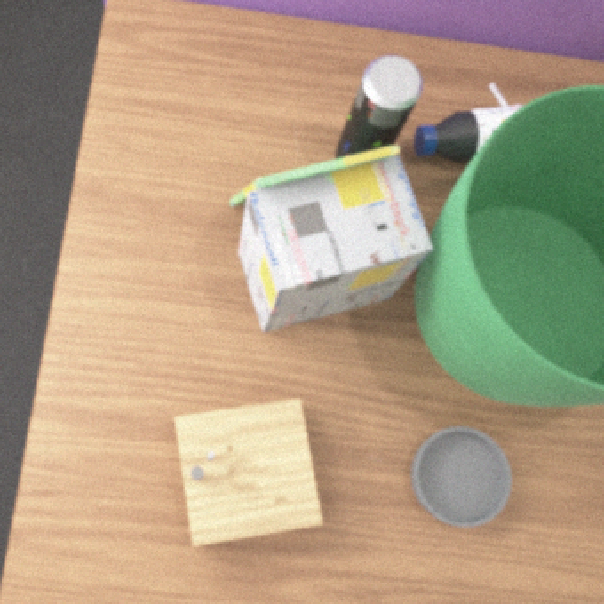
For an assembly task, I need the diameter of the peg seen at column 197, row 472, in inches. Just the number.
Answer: 0.5
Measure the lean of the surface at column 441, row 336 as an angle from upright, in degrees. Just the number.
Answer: 9
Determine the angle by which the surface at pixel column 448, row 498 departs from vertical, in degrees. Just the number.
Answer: 90
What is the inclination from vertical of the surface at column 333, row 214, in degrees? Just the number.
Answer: 90
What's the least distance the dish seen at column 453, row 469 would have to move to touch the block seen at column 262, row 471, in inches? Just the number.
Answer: 3.8
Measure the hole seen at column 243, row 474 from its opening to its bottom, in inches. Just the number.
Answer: 0.2
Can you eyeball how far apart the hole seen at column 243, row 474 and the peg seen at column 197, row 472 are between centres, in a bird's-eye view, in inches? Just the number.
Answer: 1.6
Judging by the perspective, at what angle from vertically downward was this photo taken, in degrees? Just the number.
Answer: 19
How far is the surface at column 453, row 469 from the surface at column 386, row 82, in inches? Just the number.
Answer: 14.2
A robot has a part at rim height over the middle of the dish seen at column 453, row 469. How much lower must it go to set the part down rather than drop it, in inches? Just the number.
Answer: 0.5
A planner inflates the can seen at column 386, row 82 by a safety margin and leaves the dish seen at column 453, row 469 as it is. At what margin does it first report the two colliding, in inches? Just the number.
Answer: 10.7
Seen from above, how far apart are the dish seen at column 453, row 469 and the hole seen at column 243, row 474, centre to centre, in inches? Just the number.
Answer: 8.2
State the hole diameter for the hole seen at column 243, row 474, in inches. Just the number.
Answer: 1.2
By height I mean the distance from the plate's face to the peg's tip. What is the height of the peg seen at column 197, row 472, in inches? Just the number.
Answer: 1.2
